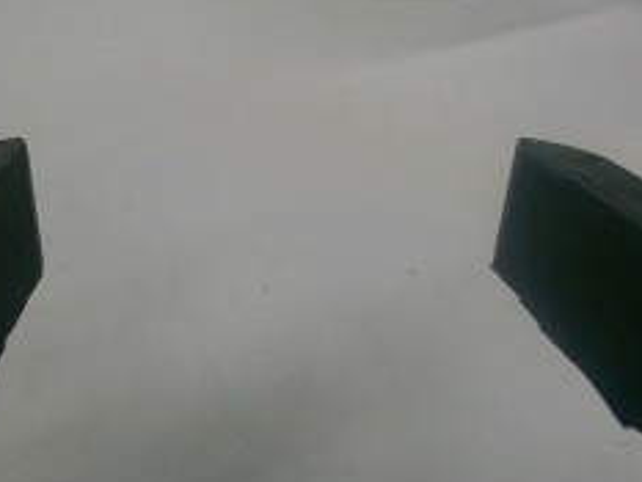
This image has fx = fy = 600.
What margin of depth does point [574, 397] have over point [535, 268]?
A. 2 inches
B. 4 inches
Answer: A
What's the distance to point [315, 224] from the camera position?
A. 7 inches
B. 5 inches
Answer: A
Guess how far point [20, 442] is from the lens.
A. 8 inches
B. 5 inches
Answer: B
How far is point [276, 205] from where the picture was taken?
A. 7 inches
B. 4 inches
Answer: A
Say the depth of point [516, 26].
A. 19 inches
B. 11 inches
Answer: B
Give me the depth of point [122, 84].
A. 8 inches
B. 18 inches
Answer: A
